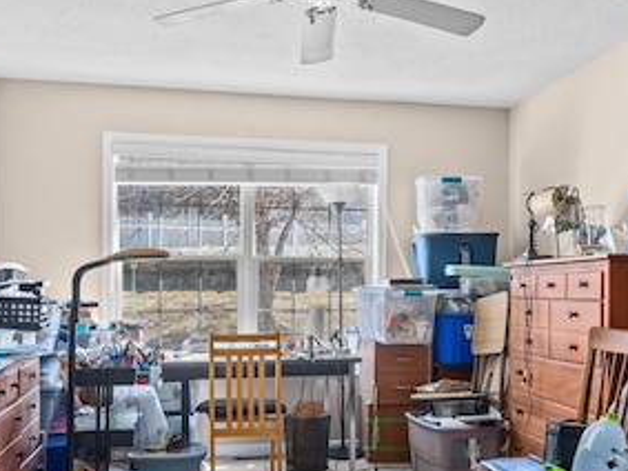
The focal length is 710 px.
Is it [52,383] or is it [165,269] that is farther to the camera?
[165,269]

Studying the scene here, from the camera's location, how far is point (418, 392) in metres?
4.08

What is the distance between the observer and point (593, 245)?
3.62 meters

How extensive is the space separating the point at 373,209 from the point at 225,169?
3.60 feet

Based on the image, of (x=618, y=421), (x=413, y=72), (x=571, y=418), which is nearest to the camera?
(x=618, y=421)

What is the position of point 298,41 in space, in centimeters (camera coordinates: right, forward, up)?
(-8, 381, 103)

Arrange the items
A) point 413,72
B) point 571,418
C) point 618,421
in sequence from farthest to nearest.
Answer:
1. point 413,72
2. point 571,418
3. point 618,421

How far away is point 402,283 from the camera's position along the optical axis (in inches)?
177

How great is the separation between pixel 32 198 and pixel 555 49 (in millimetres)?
3306

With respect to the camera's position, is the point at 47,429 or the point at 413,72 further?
the point at 413,72

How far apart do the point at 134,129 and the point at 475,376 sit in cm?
272

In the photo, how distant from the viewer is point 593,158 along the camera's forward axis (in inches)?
163

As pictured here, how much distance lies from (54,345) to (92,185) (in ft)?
4.12

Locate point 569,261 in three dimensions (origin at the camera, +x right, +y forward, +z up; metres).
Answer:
(1.25, 3.44, -0.13)

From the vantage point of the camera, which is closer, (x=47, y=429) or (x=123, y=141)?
(x=47, y=429)

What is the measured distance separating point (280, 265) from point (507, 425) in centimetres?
194

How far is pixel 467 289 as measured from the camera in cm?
441

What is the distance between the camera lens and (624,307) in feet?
10.3

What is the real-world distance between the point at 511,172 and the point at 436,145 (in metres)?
0.59

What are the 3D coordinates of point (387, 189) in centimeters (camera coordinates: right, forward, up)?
(52, 506, 32)

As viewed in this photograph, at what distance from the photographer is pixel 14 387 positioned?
10.1 feet

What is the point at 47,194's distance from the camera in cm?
459

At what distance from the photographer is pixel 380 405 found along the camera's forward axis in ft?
14.0
